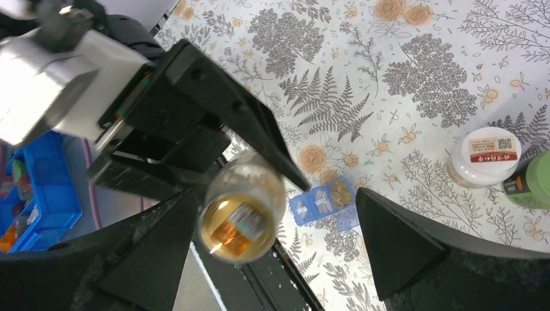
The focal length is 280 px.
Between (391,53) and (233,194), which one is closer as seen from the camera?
(233,194)

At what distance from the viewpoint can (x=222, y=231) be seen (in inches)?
5.64

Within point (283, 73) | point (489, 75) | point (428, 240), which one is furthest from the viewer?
point (283, 73)

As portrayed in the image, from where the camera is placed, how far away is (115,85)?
0.511ft

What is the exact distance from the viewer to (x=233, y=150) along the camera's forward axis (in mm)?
476

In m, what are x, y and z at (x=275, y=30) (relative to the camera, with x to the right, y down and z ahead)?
(0.002, -0.212, 0.477)

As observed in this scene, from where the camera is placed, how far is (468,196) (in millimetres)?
314

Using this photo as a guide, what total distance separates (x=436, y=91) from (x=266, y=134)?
25.9cm

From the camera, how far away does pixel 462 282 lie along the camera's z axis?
63mm

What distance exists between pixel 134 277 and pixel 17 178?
0.845 m

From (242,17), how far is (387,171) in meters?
0.376

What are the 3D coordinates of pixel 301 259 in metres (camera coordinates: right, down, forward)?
(0.037, 0.146, 0.390)

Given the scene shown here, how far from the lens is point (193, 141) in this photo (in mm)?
208

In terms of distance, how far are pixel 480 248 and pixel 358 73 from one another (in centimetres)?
36.4

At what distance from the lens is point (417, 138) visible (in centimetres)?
34.8

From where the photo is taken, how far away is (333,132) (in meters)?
0.400

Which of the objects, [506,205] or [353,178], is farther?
[353,178]

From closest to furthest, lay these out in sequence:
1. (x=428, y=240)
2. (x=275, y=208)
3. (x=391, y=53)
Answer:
(x=428, y=240)
(x=275, y=208)
(x=391, y=53)

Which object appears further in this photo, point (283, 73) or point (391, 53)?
point (283, 73)

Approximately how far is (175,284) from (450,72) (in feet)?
1.238

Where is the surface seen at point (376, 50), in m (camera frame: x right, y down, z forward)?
(0.141, -0.146, 0.391)

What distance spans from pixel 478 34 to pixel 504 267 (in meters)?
0.388

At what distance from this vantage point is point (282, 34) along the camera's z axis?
469mm
